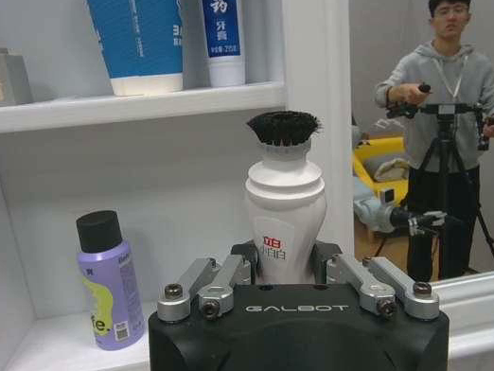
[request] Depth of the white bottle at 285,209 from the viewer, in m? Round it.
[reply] The distance from the camera to the white bottle at 285,209 is 0.18 m.
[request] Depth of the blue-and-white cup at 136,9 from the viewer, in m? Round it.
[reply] The distance from the camera to the blue-and-white cup at 136,9 is 0.26 m.
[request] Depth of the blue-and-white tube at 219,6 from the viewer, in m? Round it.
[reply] The distance from the camera to the blue-and-white tube at 219,6 is 0.29 m.
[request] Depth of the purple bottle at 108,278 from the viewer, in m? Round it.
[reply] The distance from the camera to the purple bottle at 108,278 is 0.31 m.
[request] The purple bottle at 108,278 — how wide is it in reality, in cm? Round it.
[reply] The physical width of the purple bottle at 108,278 comes out to 4 cm.
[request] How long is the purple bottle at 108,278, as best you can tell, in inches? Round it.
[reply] The real-world length of the purple bottle at 108,278 comes to approximately 5 in.
